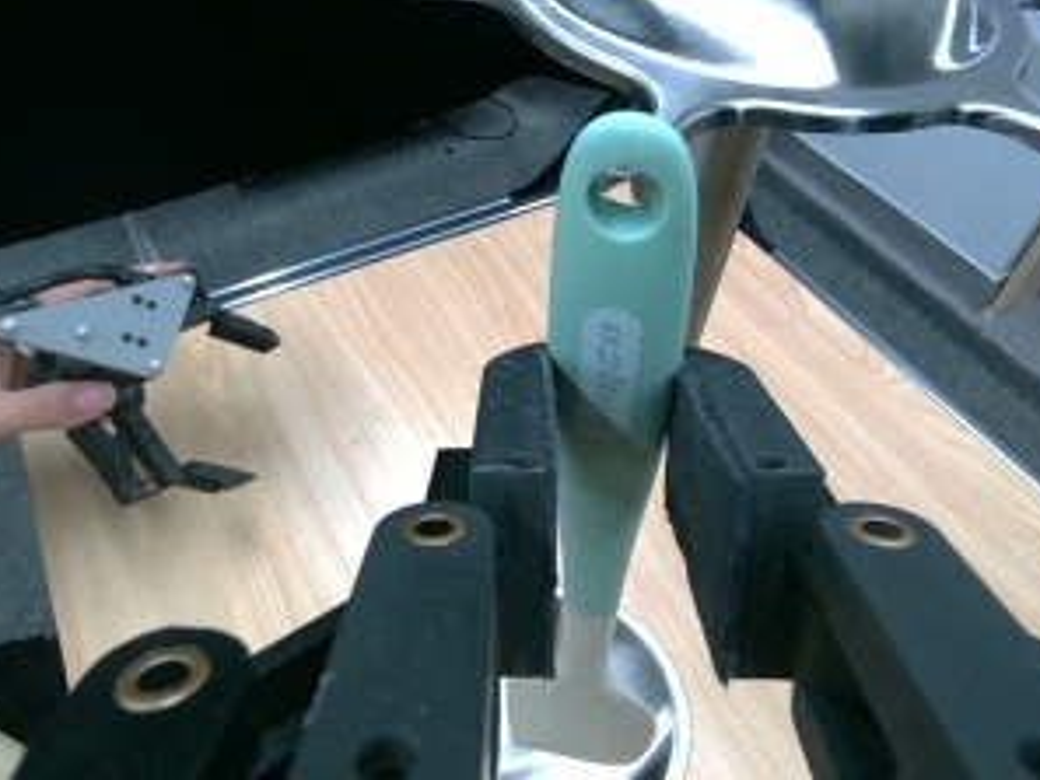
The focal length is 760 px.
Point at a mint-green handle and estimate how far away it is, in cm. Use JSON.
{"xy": [621, 246], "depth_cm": 8.8}
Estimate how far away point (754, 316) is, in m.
0.64
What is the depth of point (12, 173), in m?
1.37
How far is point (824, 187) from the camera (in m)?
1.78
